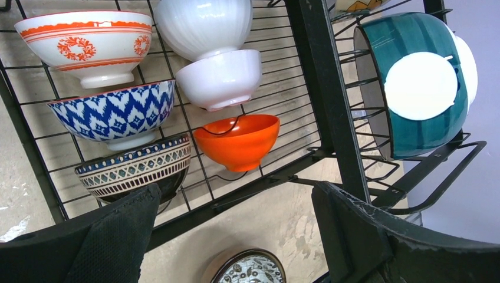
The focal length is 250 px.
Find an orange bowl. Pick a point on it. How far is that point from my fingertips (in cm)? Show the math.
Where the fingertips would meet: pixel (240, 186), depth ≈ 14.8 cm
Orange bowl: pixel (236, 148), depth ≈ 28.8 cm
Ahead = object depth − fingertip depth = 28.8 − 14.8 = 14.0 cm
Right of the fingertips ≈ -1.2 cm
Down from the fingertips ≈ -1.9 cm
Distance = √(ahead² + right² + down²) = √(14.0² + (-1.2)² + (-1.9)²) = 14.2 cm
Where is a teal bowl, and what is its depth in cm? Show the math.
Position in the image: (401, 35)
Edges: (395, 14), (428, 151)
Span in the image = √((428 − 395)² + (151 − 14)²) = 141 px
Physical span ≈ 9.5 cm
Distance = focal length × physical span ÷ span in the image = 250 × 9.5 ÷ 141 = 16.8 cm
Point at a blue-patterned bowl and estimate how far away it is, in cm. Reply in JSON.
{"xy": [115, 117], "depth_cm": 21.2}
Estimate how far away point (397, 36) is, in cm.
15.9
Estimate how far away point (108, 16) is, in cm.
21.0
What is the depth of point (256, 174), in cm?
42.3
